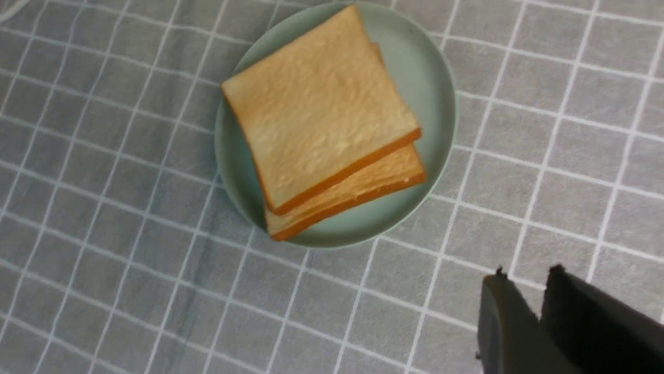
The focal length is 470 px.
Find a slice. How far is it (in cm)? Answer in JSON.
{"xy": [326, 118], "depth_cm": 33.2}
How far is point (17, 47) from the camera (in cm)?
46.3
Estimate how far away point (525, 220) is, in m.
0.330
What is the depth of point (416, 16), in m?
0.371
